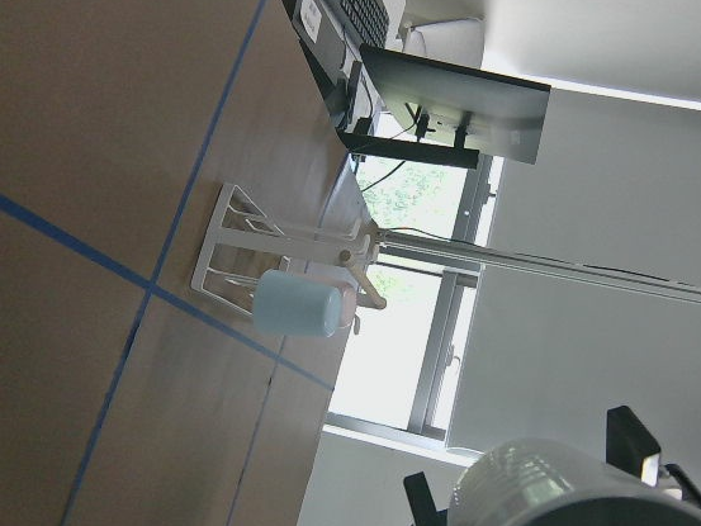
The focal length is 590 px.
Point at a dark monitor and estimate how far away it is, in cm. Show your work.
Position in the image: (488, 112)
Opposite edges: (376, 89), (541, 124)
Size in pixels = √((541 - 376)² + (124 - 89)²) = 169 px
True size ≈ 31.1 cm
Depth = focal length · true size / size in pixels = 590 · 31.1 / 169 = 108.6 cm
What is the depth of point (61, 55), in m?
0.431
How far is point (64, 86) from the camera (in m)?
0.439
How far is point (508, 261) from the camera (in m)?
1.380
